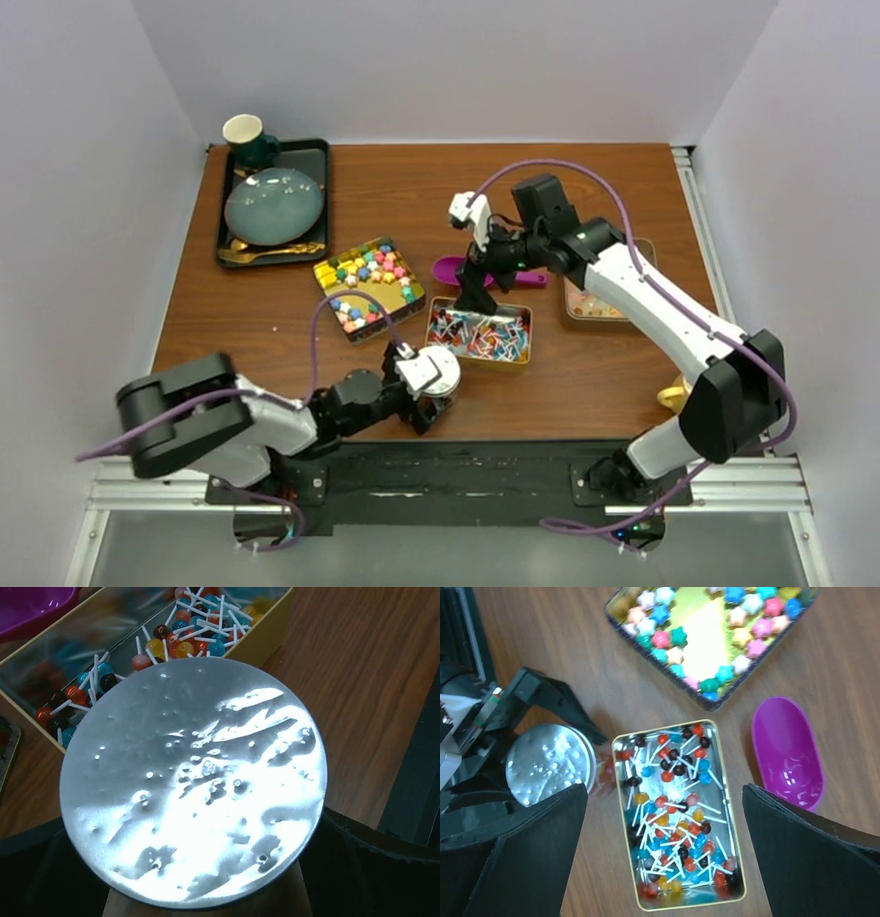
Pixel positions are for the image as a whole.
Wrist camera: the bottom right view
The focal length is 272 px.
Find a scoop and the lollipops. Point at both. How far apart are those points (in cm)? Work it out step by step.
Scoop: pixel (787, 755), depth: about 30.3 cm
Lollipops: pixel (692, 799), depth: about 32.1 cm
Gap in the image plane: about 11.7 cm
Depth gap = 32.1 - 30.3 = 1.8 cm
Straight-line distance = sqrt(gap in the image plane^2 + depth gap^2) = sqrt(11.7^2 + 1.8^2) = 11.8 cm
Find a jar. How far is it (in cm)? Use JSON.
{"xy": [550, 764], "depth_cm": 24.5}
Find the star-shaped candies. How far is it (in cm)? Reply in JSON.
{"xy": [660, 638], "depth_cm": 32.9}
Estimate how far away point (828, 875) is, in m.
0.070
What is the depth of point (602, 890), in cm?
33.8
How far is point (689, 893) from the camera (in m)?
0.311
